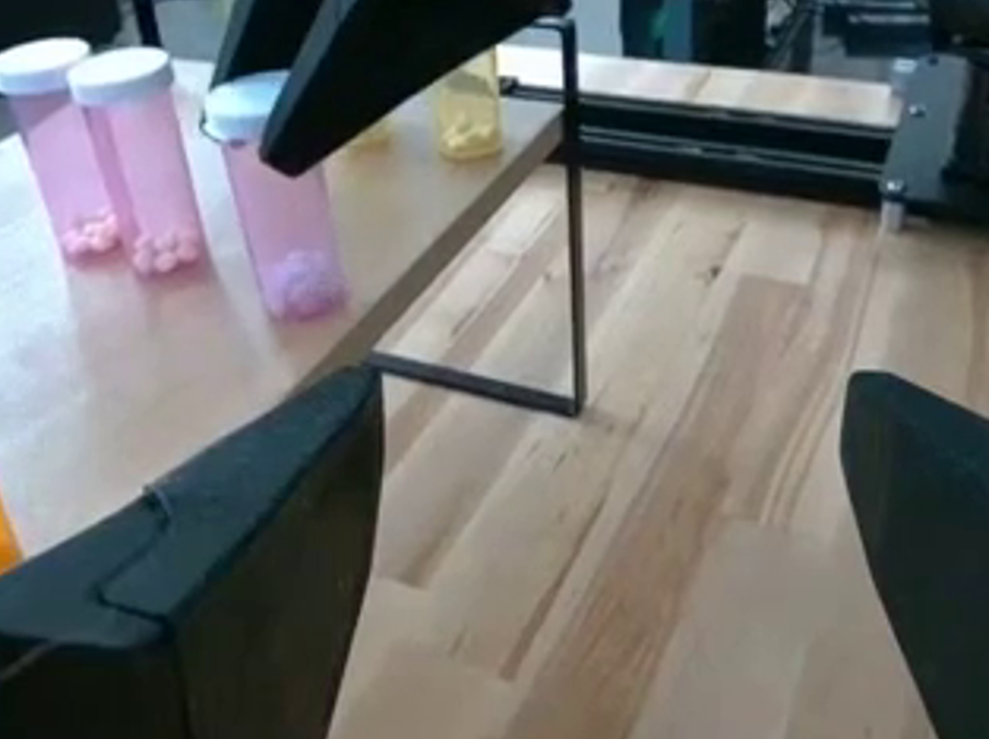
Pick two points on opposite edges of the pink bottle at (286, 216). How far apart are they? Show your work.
Actual size ≈ 6.5 cm
Opposite edges: (240, 78), (319, 315)
Apparent size = sqrt((319 - 240)^2 + (315 - 78)^2) = 250 px
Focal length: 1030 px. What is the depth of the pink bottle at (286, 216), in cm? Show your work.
Distance from the camera = focal length * actual size / apparent size = 1030 * 6.5 / 250 = 26.8 cm
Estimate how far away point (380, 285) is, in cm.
28.4
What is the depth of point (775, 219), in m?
0.587
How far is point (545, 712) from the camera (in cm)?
33.0
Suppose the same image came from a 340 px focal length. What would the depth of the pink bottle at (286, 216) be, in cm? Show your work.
Distance from the camera = focal length * actual size / apparent size = 340 * 6.5 / 250 = 8.8 cm
